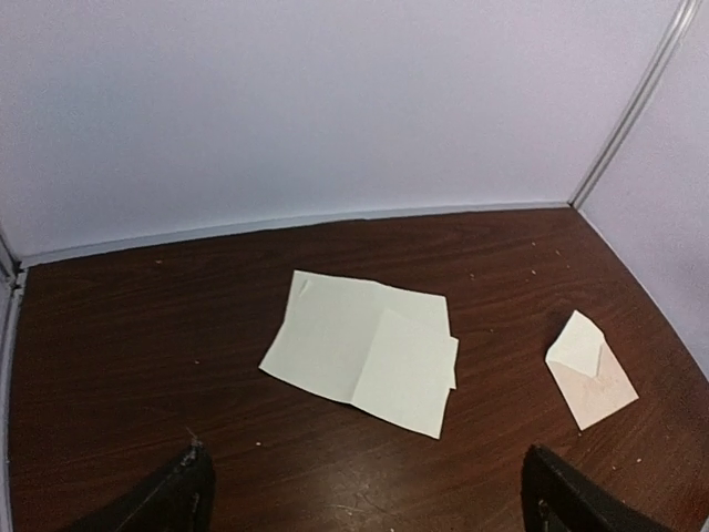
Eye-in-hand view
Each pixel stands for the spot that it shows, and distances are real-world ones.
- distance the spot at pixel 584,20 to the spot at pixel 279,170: 56.5 cm
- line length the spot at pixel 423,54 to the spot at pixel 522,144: 30.3 cm
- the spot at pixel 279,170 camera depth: 48.8 cm
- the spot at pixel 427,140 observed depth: 54.7 cm
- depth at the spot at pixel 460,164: 61.6 cm
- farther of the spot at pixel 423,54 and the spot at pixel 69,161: the spot at pixel 423,54
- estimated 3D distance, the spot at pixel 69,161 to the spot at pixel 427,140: 50.3 cm
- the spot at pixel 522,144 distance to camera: 63.6 cm
